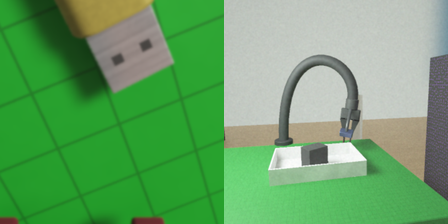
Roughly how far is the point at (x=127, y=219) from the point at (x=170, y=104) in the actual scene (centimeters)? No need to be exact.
3

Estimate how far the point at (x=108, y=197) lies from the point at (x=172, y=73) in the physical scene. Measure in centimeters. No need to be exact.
3

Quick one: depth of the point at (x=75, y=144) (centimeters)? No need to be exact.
9

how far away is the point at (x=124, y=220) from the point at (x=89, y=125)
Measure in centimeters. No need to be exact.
3

